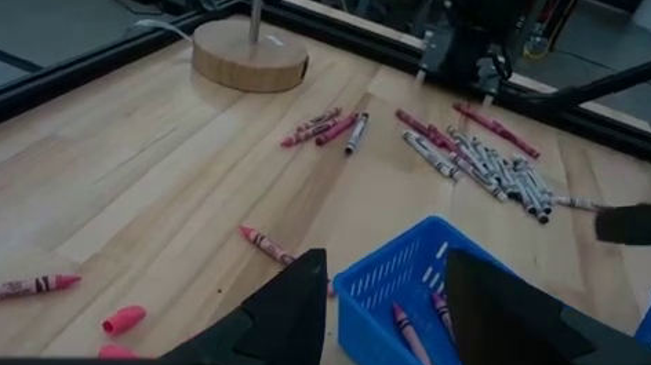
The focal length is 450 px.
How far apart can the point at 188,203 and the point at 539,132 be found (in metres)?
0.505

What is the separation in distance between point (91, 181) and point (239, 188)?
11.4 cm

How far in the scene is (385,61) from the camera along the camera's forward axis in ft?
2.280

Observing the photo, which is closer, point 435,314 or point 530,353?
point 530,353

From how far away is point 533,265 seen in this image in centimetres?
39.4

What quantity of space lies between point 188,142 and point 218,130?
37 millimetres

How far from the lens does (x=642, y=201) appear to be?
53.8 cm

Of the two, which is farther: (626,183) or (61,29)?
(61,29)

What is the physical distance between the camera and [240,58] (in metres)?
0.521

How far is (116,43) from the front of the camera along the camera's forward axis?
0.516 m

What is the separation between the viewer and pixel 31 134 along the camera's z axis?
38.9 cm

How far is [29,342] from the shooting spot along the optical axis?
251 mm

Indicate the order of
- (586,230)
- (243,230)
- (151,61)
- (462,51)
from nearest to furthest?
1. (243,230)
2. (586,230)
3. (151,61)
4. (462,51)

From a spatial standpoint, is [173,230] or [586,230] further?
[586,230]

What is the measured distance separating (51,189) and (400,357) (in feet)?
0.925

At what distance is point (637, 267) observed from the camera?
425 millimetres

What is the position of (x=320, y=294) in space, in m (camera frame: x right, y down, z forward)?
(-0.001, 0.022, 0.089)

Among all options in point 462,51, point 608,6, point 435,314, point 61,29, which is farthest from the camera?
point 608,6

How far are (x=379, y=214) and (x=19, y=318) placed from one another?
27.1cm

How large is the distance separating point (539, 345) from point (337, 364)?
23.5cm

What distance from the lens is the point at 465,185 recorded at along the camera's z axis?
474 mm

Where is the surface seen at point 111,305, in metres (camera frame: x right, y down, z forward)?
(-0.132, 0.076, 0.279)

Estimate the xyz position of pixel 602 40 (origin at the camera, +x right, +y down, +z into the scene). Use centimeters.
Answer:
(266.6, -137.0, 416.2)
